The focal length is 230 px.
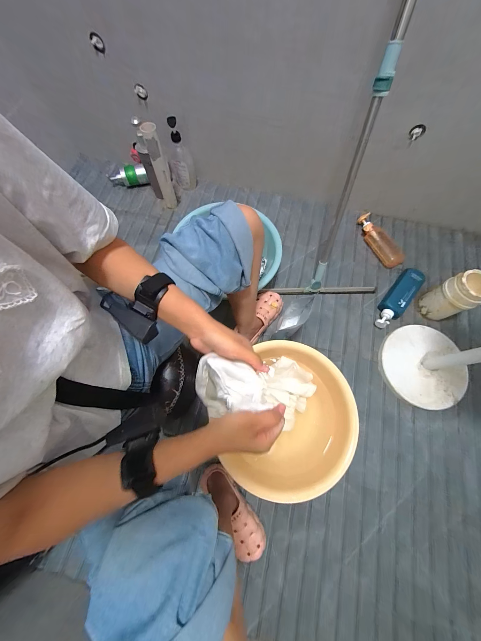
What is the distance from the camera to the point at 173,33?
26.05 inches

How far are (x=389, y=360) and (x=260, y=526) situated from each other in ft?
2.13

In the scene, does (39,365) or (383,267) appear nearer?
(39,365)

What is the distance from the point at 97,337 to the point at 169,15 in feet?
2.99

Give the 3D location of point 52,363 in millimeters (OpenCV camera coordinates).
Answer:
(-205, 47, 249)

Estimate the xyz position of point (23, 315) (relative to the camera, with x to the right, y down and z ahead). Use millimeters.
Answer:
(-212, -5, 223)

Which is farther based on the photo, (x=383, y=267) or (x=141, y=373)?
(x=383, y=267)

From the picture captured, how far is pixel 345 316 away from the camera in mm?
855

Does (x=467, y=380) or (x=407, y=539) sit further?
(x=467, y=380)

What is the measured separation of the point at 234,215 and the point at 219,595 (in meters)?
0.58

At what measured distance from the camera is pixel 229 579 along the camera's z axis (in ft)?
1.03

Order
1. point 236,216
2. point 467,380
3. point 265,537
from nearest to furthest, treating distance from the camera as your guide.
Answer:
1. point 236,216
2. point 265,537
3. point 467,380

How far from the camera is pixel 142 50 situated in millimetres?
709

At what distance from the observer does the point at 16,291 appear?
21.3cm

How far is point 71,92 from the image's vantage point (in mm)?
836

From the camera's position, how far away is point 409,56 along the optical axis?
580 millimetres

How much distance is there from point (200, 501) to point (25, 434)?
262 millimetres

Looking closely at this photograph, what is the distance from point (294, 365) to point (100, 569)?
47.3 cm

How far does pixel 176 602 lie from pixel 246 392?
0.811 ft

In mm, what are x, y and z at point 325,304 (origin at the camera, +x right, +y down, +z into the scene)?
(323, -61, 866)

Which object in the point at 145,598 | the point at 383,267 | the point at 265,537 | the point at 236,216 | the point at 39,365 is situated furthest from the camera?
the point at 383,267

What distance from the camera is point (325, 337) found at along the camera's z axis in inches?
32.91

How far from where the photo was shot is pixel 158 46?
27.26 inches
